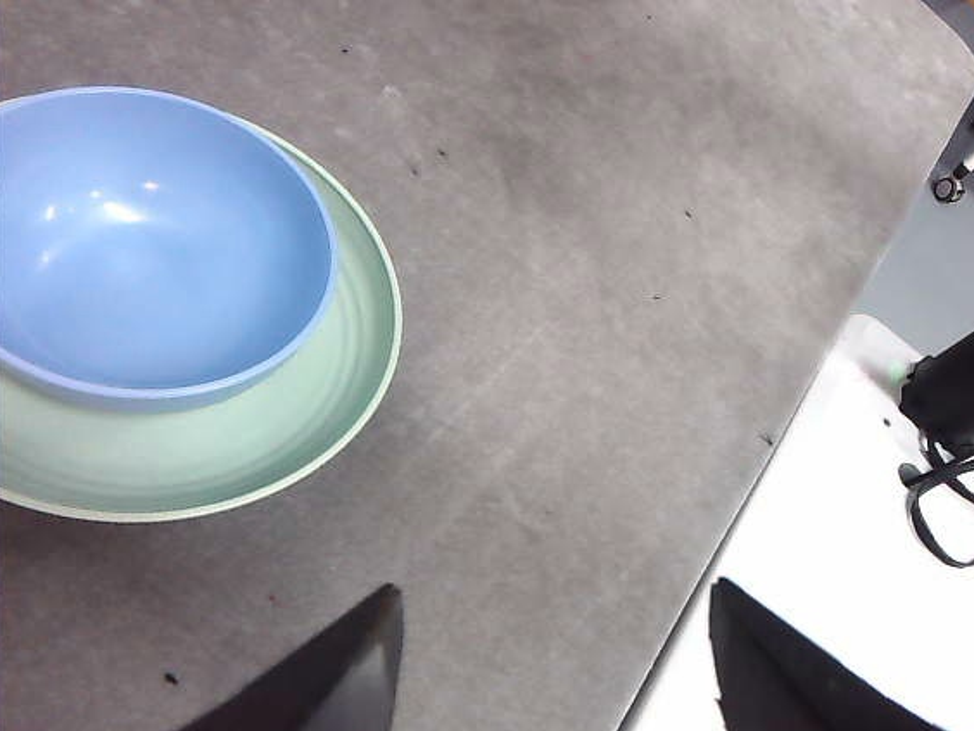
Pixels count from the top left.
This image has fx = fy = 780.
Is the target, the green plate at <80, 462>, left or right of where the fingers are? left
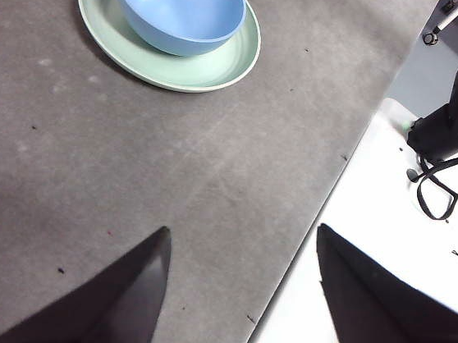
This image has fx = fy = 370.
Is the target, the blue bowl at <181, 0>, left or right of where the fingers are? left
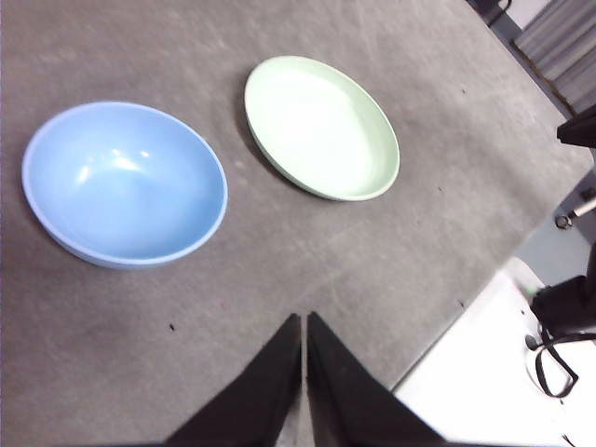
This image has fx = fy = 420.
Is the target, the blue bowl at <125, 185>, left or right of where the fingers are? left
